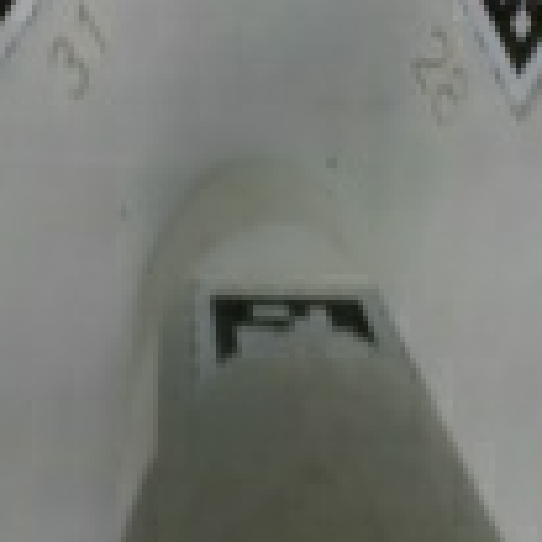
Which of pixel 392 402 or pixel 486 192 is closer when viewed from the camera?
pixel 392 402

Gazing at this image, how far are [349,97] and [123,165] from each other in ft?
0.125

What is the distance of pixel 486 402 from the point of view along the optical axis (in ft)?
0.495

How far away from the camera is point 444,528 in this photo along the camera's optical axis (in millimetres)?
66

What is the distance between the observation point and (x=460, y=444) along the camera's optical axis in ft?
0.497

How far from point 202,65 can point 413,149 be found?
3.7cm

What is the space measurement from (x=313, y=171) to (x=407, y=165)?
0.054 feet

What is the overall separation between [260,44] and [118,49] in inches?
0.91

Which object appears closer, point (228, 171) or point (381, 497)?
point (381, 497)

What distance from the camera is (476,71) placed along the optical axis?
0.141 m

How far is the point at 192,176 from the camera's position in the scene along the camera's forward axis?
0.454 ft

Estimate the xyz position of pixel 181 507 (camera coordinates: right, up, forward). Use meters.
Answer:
(-0.008, -0.012, 0.077)

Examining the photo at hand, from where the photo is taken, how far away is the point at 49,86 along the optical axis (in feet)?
0.438

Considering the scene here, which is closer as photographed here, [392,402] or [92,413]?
[392,402]

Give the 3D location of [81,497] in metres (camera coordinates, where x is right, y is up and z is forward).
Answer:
(-0.033, -0.022, 0.145)

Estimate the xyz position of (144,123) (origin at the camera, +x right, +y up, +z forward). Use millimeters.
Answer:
(-21, 14, 136)

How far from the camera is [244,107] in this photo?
13.8 centimetres

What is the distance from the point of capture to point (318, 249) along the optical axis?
0.138 meters

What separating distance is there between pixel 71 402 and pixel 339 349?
68 mm

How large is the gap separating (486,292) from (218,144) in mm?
50

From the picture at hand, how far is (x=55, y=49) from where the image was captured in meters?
0.133
